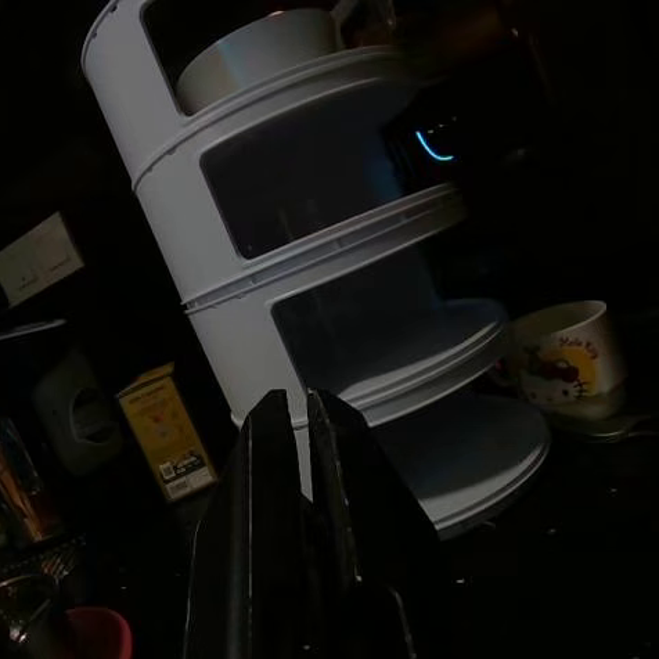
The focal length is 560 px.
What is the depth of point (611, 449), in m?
0.397
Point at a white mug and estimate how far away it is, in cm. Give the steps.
Position in the image: (566, 363)
Opposite edges: (548, 307), (583, 417)
Size in pixels = √((583 - 548)² + (417 - 307)²) = 115 px
True size ≈ 9.7 cm
Depth = focal length · true size / size in pixels = 560 · 9.7 / 115 = 47.2 cm
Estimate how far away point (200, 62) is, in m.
0.420
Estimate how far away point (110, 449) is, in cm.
62.4
